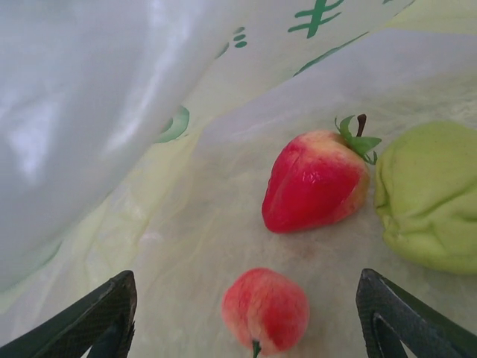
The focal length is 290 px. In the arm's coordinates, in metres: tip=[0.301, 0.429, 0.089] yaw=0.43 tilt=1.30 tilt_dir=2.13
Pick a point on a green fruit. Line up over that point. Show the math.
Green fruit: pixel (428, 195)
Spot straight below the gripper: (301, 344)
Error right in the image ≈ 0.069 m
Error up in the image ≈ 0.039 m
Image right, in the arm's axes = (cos(yaw), sin(yaw)) = (cos(0.43), sin(0.43)) = (0.909, 0.417)
Image up, in the arm's axes = (-sin(yaw), cos(yaw)) = (-0.417, 0.909)
Move = error right × image right + error up × image up = 0.069 × (0.909, 0.417) + 0.039 × (-0.417, 0.909) = (0.046, 0.064) m
Goal = tip + move = (0.301, 0.429) + (0.046, 0.064) = (0.347, 0.493) m
Distance to move = √(0.046² + 0.064²) = 0.079 m
Lined up before the move (within 0.02 m)? 0.079 ≥ 0.02, so no
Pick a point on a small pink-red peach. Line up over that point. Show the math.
Small pink-red peach: pixel (266, 308)
Spot straight below the gripper: (301, 344)
Error right in the image ≈ -0.011 m
Error up in the image ≈ 0.013 m
Image right, in the arm's axes = (cos(yaw), sin(yaw)) = (cos(0.43), sin(0.43)) = (0.909, 0.417)
Image up, in the arm's axes = (-sin(yaw), cos(yaw)) = (-0.417, 0.909)
Move = error right × image right + error up × image up = -0.011 × (0.909, 0.417) + 0.013 × (-0.417, 0.909) = (-0.015, 0.007) m
Goal = tip + move = (0.301, 0.429) + (-0.015, 0.007) = (0.286, 0.436) m
Distance to move = √((-0.015)² + 0.007²) = 0.017 m
Lined up before the move (within 0.02 m)? 0.017 < 0.02, so yes
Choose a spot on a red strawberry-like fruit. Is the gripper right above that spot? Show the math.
Red strawberry-like fruit: pixel (317, 181)
Spot straight below the gripper: (301, 344)
Error right in the image ≈ 0.026 m
Error up in the image ≈ 0.074 m
Image right, in the arm's axes = (cos(yaw), sin(yaw)) = (cos(0.43), sin(0.43)) = (0.909, 0.417)
Image up, in the arm's axes = (-sin(yaw), cos(yaw)) = (-0.417, 0.909)
Move = error right × image right + error up × image up = 0.026 × (0.909, 0.417) + 0.074 × (-0.417, 0.909) = (-0.007, 0.078) m
Goal = tip + move = (0.301, 0.429) + (-0.007, 0.078) = (0.294, 0.507) m
Distance to move = √((-0.007)² + 0.078²) = 0.078 m
Lined up (within 0.02 m)? 0.078 ≥ 0.02, so no
